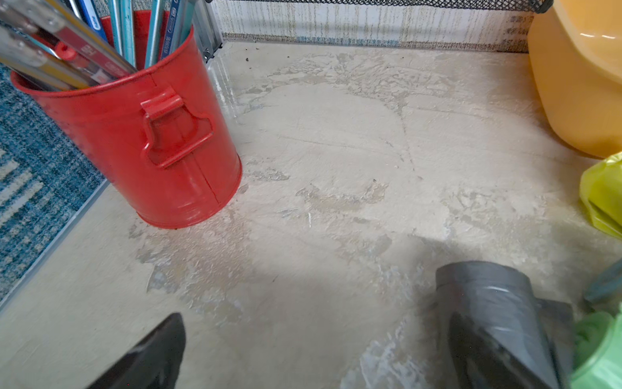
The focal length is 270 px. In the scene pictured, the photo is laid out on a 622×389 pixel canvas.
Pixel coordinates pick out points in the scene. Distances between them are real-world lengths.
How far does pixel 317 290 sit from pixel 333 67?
9.95 inches

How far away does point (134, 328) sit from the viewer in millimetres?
170

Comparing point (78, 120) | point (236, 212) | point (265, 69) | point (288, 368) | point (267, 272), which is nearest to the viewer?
point (78, 120)

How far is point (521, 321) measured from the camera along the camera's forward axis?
0.390 ft

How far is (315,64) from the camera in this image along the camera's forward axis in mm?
328

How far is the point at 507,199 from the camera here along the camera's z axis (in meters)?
0.201

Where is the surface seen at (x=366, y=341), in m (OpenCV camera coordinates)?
(0.031, 0.076, 0.156)

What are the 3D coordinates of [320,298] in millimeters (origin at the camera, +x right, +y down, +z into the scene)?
(6, 59, 171)

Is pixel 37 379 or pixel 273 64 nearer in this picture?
pixel 37 379

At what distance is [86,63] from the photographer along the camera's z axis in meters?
0.111

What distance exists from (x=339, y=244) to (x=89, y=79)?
0.160 m

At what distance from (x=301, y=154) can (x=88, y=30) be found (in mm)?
160

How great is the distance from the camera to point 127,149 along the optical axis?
0.141 meters

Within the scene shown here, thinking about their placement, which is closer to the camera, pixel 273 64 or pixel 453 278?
pixel 453 278

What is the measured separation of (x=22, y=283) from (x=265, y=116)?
8.53 inches

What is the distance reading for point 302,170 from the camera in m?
0.230

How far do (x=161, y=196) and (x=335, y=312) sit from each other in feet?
0.418

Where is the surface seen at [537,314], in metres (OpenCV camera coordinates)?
(0.103, 0.050, 0.123)

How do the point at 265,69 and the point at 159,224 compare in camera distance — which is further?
the point at 265,69

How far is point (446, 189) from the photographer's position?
209mm

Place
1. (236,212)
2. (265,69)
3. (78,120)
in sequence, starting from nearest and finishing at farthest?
1. (78,120)
2. (236,212)
3. (265,69)

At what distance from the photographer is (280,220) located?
0.204m

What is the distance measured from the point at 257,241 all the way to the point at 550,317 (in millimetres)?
170
